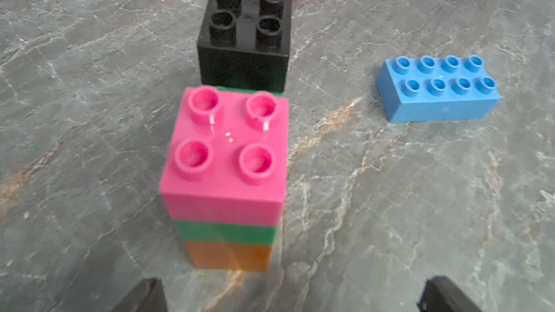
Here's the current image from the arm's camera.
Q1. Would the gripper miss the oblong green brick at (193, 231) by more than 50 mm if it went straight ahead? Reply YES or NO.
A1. NO

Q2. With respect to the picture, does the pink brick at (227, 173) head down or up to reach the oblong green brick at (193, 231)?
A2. Down

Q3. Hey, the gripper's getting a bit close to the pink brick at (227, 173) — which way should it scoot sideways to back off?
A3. Right

